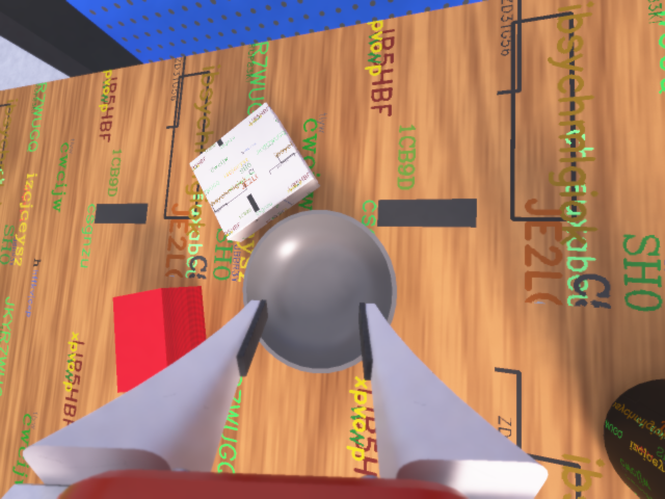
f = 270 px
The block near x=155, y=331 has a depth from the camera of 20 cm.
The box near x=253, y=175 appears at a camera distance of 22 cm.
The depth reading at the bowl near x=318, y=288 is 21 cm.
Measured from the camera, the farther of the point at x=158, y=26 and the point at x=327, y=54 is the point at x=158, y=26.
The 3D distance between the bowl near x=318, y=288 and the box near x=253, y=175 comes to 10 cm.
